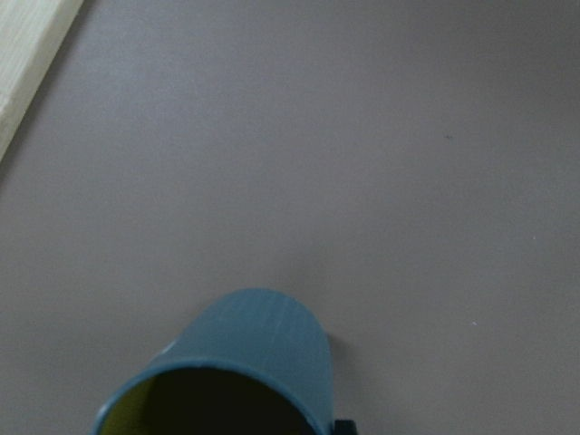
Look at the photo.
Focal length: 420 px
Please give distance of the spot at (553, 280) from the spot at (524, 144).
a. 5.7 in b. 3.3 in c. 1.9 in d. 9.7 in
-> b
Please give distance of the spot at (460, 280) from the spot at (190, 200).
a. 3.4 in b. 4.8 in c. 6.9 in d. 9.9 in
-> c
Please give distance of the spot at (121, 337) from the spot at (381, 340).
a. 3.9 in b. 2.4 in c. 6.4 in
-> c
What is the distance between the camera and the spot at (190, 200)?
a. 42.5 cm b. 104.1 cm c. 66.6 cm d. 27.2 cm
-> d
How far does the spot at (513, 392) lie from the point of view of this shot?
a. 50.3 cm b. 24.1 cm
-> b
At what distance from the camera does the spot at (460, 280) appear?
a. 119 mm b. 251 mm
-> b
